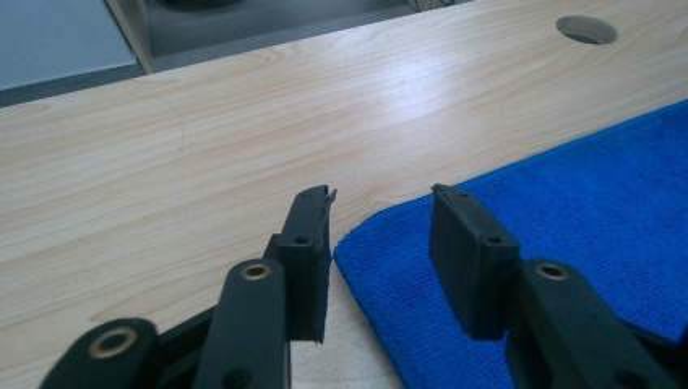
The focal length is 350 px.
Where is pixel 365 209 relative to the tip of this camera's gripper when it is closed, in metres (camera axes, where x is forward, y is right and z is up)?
(0.073, 0.002, -0.001)

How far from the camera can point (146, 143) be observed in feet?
0.717

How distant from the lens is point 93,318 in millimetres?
153

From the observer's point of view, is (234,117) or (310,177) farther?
(234,117)

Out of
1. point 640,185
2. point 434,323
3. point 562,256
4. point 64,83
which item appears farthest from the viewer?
point 64,83

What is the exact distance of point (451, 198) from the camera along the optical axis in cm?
9.6

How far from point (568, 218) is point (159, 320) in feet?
0.666

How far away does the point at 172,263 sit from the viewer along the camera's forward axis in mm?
168

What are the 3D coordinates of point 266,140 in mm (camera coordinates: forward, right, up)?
(220, -48, 34)

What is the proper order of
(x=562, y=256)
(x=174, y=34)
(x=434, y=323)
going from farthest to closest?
1. (x=174, y=34)
2. (x=562, y=256)
3. (x=434, y=323)

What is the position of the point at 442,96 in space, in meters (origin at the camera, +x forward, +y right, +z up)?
(0.245, 0.068, 0.068)

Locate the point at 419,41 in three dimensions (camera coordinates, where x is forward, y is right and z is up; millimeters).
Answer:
(289, 62, 127)

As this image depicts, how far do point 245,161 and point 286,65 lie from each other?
0.100 metres

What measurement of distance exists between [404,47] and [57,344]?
28.3 cm

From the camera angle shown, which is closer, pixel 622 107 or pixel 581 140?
pixel 581 140

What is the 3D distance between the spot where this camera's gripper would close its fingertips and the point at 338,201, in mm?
78

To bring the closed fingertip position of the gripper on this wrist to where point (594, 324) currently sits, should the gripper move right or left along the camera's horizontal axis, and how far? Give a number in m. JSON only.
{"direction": "right", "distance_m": 0.030}

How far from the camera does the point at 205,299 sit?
0.158 meters

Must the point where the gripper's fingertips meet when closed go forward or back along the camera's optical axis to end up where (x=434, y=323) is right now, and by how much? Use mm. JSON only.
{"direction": "forward", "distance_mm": 30}

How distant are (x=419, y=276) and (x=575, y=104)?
17.9cm

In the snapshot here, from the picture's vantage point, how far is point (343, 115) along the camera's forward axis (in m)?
0.233

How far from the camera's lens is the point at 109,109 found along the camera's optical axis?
0.239 m

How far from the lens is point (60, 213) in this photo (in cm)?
18.7

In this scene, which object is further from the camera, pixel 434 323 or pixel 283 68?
pixel 283 68

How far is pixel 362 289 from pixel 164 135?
6.42 inches

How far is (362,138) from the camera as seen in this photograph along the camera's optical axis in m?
0.220

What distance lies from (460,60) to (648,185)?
14.9cm
